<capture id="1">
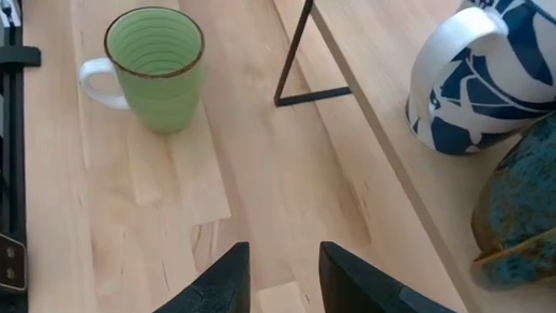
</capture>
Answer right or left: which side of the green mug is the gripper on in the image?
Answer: Right
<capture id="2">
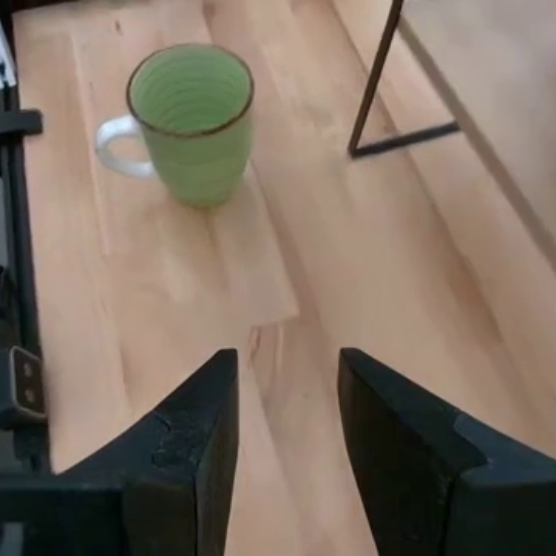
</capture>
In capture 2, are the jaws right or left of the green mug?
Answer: Right
